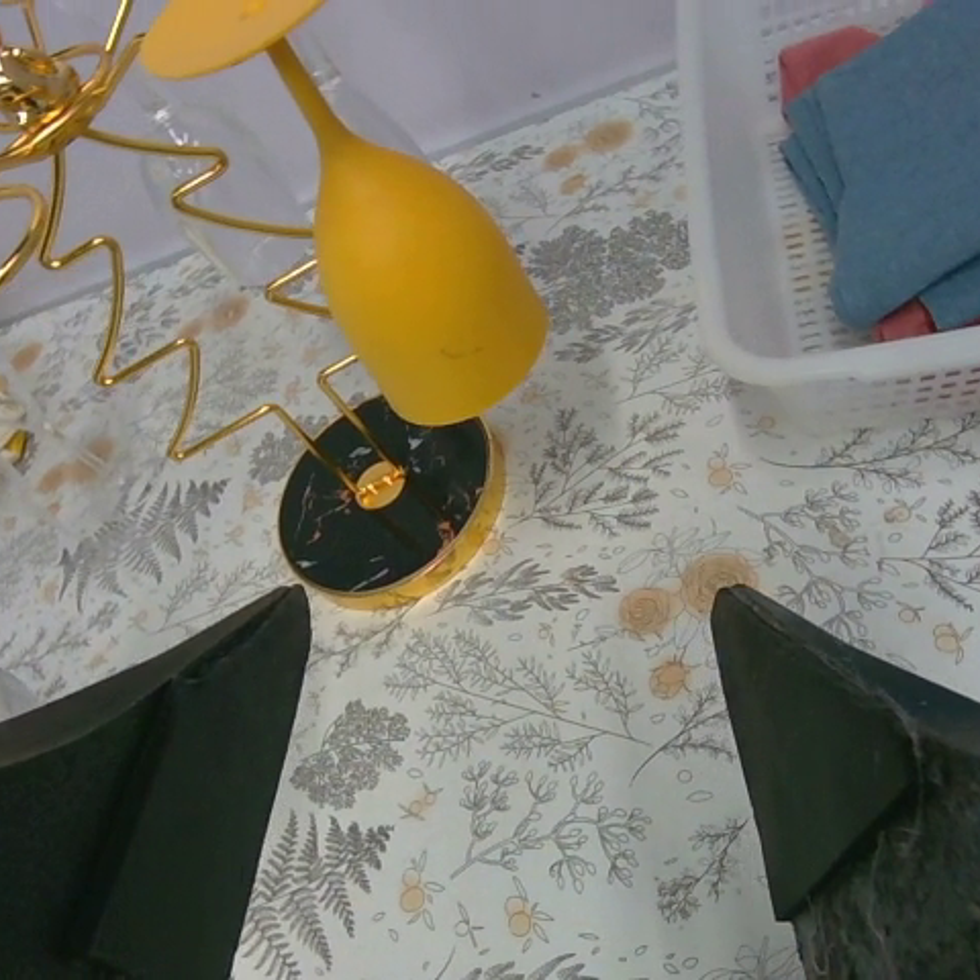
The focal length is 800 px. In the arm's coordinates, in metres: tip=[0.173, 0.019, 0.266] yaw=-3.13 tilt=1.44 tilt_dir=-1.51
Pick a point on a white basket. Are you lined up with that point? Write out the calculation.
White basket: pixel (964, 368)
Where the gripper would land if it went straight down: (729, 829)
Gap right in the image ~ 0.130 m
Gap up in the image ~ 0.151 m
Image right, in the arm's axes = (cos(yaw), sin(yaw)) = (cos(-3.13), sin(-3.13)) = (-1.000, -0.012)
Image up, in the arm's axes = (-sin(yaw), cos(yaw)) = (0.012, -1.000)
Move = gap right * image right + gap up * image up = 0.130 * (-1.000, -0.012) + 0.151 * (0.012, -1.000) = (-0.128, -0.153) m
New position = tip + move = (0.173, 0.019) + (-0.128, -0.153) = (0.045, -0.134) m
Length of the move = sqrt((-0.128)**2 + (-0.153)**2) = 0.199 m
Lined up (within 0.02 m)? 0.199 >= 0.02, so no
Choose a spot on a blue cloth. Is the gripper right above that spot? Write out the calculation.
Blue cloth: pixel (978, 154)
Where the gripper would land if it went straight down: (729, 829)
Gap right in the image ~ 0.171 m
Gap up in the image ~ 0.276 m
Image right, in the arm's axes = (cos(yaw), sin(yaw)) = (cos(-3.13), sin(-3.13)) = (-1.000, -0.012)
Image up, in the arm's axes = (-sin(yaw), cos(yaw)) = (0.012, -1.000)
Move = gap right * image right + gap up * image up = 0.171 * (-1.000, -0.012) + 0.276 * (0.012, -1.000) = (-0.168, -0.278) m
New position = tip + move = (0.173, 0.019) + (-0.168, -0.278) = (0.005, -0.259) m
Length of the move = sqrt((-0.168)**2 + (-0.278)**2) = 0.325 m
Lined up (within 0.02 m)? 0.325 >= 0.02, so no
